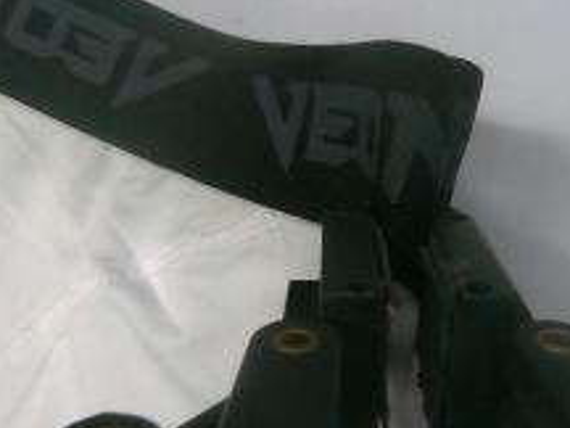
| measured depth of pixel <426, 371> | 8.5 cm |
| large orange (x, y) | no large orange in this image |
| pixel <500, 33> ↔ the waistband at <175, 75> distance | 9.0 cm |
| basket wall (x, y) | can't see any basket wall |
